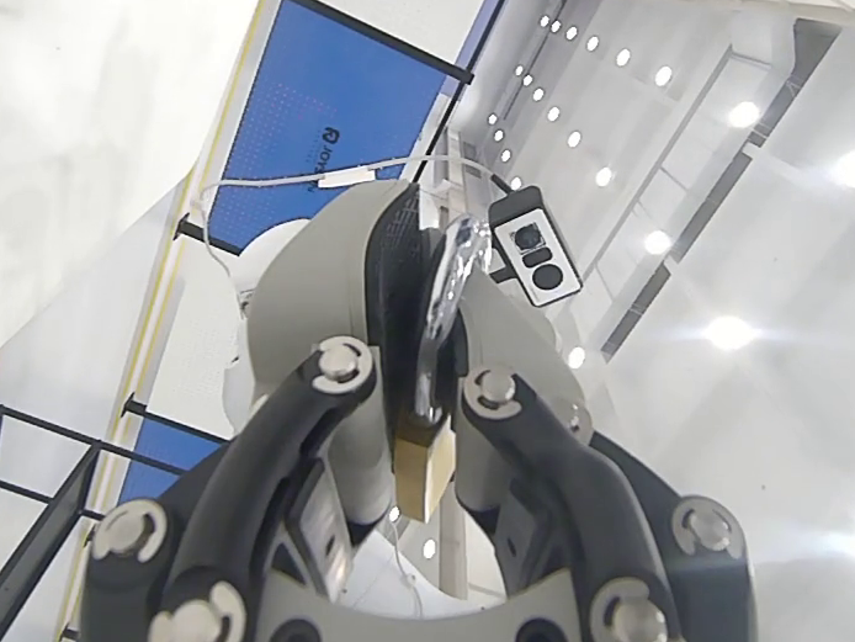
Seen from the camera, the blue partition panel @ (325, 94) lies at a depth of 291.7 cm.
